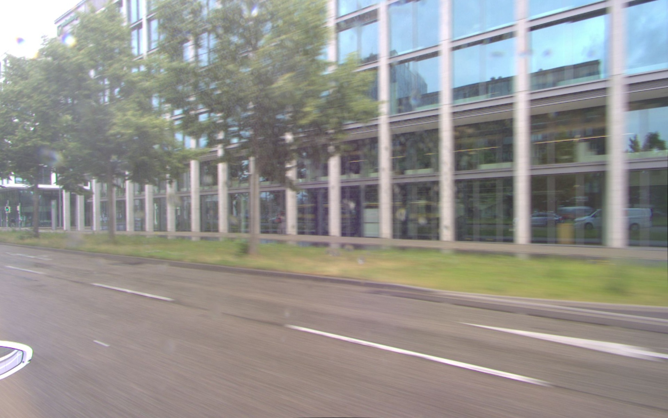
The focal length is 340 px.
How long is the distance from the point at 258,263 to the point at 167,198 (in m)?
26.9

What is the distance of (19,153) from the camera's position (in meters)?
22.2

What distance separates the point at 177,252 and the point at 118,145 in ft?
23.6

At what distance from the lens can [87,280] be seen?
27.3ft

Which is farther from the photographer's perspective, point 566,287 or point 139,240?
point 139,240

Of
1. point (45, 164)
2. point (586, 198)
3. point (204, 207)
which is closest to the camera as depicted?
point (586, 198)

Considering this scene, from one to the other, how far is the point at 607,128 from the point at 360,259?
16.2 metres

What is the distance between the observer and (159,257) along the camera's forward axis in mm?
12102

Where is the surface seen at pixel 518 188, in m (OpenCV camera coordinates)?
(9.27, -1.32, 17.22)

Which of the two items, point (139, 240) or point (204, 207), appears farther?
point (204, 207)

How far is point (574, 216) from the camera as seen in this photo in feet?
57.9

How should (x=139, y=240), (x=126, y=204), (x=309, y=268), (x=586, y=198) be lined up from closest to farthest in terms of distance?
1. (x=309, y=268)
2. (x=586, y=198)
3. (x=139, y=240)
4. (x=126, y=204)

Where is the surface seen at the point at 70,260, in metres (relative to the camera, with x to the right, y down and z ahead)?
(-9.48, 1.56, 12.27)

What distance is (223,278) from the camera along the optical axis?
8.47m

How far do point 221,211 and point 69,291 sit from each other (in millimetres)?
22596

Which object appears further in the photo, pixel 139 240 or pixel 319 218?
pixel 319 218

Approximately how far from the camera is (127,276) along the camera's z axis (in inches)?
347

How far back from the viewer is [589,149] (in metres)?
17.3

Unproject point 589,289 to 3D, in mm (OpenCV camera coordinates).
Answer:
(5054, 1416, 6772)

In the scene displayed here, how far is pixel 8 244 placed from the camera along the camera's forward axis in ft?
63.4

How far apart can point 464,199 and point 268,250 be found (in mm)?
12438

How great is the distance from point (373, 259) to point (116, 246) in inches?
502

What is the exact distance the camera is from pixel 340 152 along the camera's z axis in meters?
12.1
